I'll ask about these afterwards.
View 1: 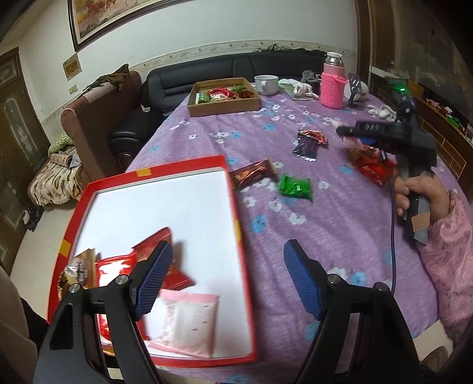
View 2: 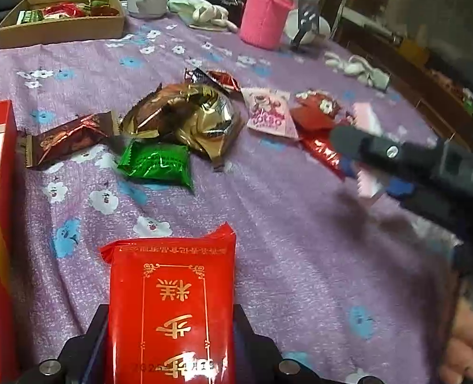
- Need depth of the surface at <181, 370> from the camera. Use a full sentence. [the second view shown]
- From where the picture was taken, the surface at <181, 370> is about 8 centimetres away.
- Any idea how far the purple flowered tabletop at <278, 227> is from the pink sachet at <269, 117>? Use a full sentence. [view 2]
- The distance from the purple flowered tabletop at <278, 227> to the pink sachet at <269, 117> is 12 centimetres.
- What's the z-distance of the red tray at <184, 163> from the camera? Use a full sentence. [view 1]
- The estimated depth of the red tray at <184, 163> from the camera is 28 centimetres.
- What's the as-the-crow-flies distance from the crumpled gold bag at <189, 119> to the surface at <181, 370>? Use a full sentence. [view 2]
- The surface at <181, 370> lies at a distance from the crumpled gold bag at <189, 119> of about 18 centimetres.
